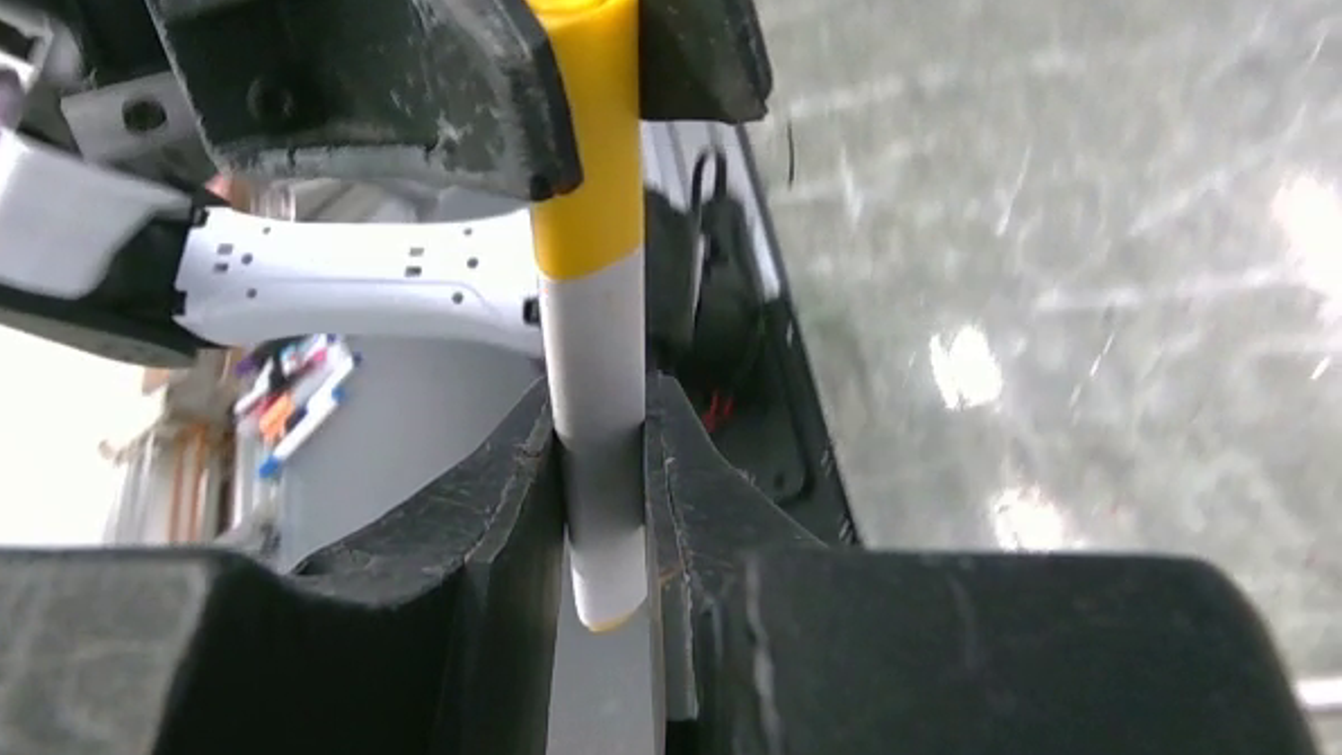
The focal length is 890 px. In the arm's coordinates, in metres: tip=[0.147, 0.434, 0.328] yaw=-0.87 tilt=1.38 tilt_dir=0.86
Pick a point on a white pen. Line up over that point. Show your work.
White pen: pixel (598, 424)
Where the gripper would land: (1097, 583)
Error right in the image ≈ 0.017 m, after correcting for the viewing angle (in raw pixels, the point is left of the landing spot)
Error up in the image ≈ -0.013 m, after correcting for the viewing angle (in raw pixels, the point is above the landing spot)
Image right, in the arm's axes = (cos(yaw), sin(yaw)) = (cos(-0.87), sin(-0.87)) = (0.645, -0.764)
Image up, in the arm's axes = (-sin(yaw), cos(yaw)) = (0.764, 0.645)
Move = error right · image right + error up · image up = 0.017 · (0.645, -0.764) + (-0.013) · (0.764, 0.645) = (0.001, -0.021) m
Target = tip + move = (0.147, 0.434) + (0.001, -0.021) = (0.148, 0.413) m
Distance to move = √(0.001² + (-0.021)²) = 0.021 m
Already lined up (within 0.02 m)? 0.021 ≥ 0.02, so no
